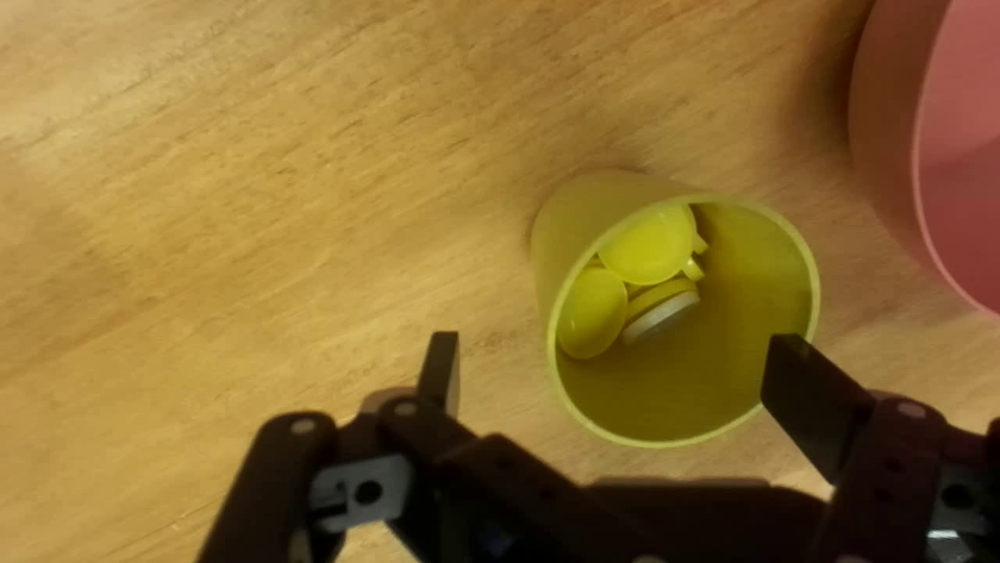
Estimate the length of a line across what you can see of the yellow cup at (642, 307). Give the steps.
True size ≈ 7.5 cm
Endpoints: (543, 322), (818, 282)
Size in the image = √((818 - 543)² + (322 - 282)²) = 278 px
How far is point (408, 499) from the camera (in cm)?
11.7
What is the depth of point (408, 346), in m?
0.242
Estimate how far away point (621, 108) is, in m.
0.214
